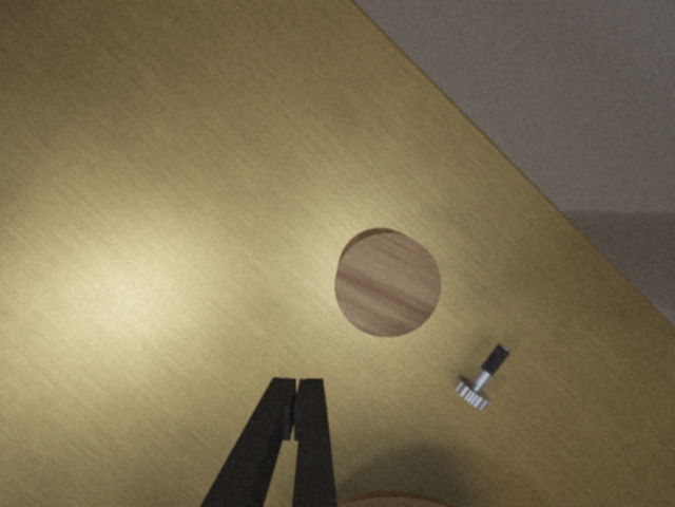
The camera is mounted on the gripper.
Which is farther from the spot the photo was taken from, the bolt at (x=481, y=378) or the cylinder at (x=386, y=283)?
The bolt
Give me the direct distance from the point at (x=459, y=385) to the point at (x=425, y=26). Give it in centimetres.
~103.0 cm
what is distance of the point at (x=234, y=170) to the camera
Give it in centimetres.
~18.0 cm
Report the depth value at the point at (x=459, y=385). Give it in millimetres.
~178 mm
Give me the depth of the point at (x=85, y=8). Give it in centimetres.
~17.3 cm
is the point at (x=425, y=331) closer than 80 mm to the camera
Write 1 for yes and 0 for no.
0
